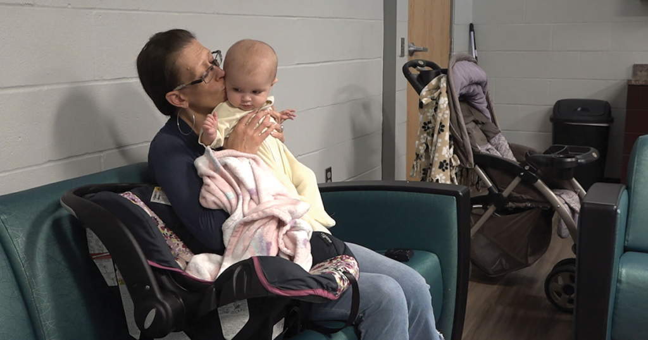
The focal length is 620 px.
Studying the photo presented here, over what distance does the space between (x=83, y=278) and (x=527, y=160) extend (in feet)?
6.34

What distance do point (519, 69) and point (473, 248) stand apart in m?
2.59

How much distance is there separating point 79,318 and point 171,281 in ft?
0.72

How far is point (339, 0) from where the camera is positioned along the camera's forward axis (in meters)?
2.96

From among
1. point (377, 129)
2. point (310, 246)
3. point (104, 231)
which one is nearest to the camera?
point (104, 231)

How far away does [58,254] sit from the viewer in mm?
1302

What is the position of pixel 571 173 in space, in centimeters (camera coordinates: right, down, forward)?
(102, 1, 254)

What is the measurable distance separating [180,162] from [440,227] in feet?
2.99

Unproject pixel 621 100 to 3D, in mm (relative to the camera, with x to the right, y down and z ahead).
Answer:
(2239, -522, 4648)

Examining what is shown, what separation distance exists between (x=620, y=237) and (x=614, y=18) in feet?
9.93

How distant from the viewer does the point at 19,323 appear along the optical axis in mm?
1218

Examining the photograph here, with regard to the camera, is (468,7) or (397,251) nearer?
(397,251)

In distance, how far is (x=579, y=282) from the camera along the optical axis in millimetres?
2035

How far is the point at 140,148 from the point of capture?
1883 mm

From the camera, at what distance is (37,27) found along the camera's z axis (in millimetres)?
1520

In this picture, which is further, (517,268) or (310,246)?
(517,268)

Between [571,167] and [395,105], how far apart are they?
1279mm

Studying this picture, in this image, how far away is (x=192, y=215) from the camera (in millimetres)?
1385

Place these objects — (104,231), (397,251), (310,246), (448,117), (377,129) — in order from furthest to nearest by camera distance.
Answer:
(377,129), (448,117), (397,251), (310,246), (104,231)

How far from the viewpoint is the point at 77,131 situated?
64.7 inches

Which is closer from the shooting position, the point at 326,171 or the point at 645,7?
the point at 326,171

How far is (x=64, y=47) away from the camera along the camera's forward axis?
5.25 ft

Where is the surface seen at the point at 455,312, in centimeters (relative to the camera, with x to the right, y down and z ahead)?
(43, 46, 200)
